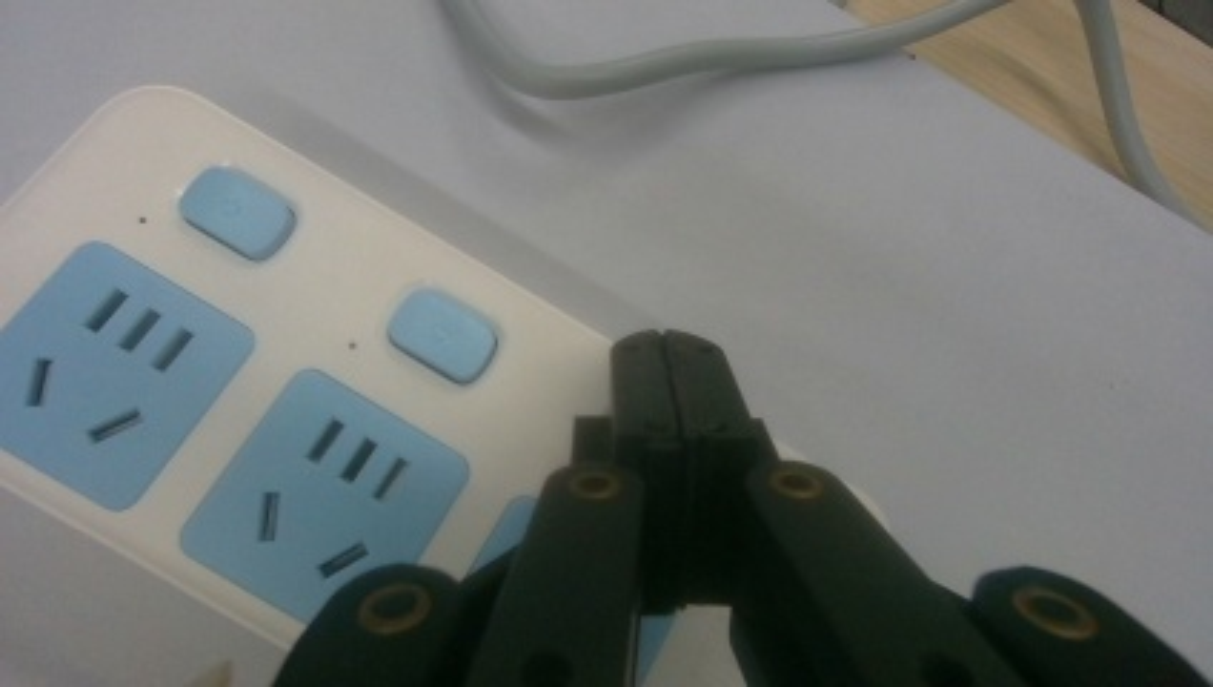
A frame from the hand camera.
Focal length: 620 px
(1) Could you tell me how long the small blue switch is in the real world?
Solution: 1.8 centimetres
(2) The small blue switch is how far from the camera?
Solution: 10.8 centimetres
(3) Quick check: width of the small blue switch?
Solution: 1.2 centimetres
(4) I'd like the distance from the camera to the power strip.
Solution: 10.2 centimetres
